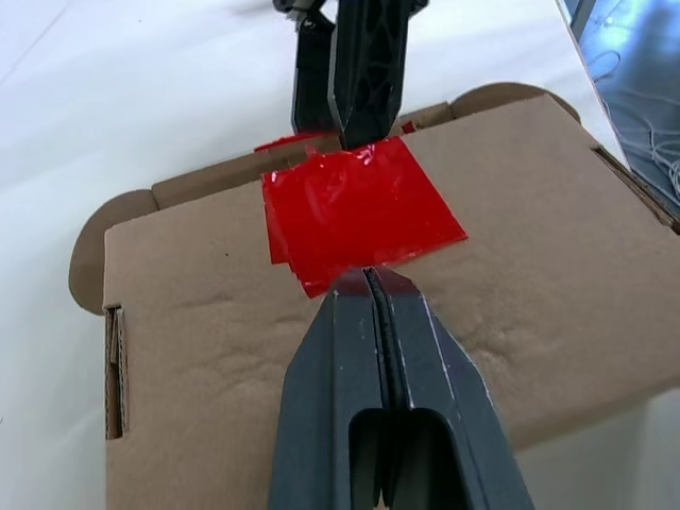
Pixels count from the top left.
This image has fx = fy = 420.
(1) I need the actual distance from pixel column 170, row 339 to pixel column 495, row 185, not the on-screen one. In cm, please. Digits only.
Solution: 10.0
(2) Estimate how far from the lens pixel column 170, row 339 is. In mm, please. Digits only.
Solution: 105
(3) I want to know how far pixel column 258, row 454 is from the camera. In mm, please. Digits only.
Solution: 84
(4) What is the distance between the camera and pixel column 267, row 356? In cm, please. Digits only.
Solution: 9.8
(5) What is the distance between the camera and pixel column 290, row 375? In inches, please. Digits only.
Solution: 2.6
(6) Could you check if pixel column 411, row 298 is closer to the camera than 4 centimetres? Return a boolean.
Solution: False
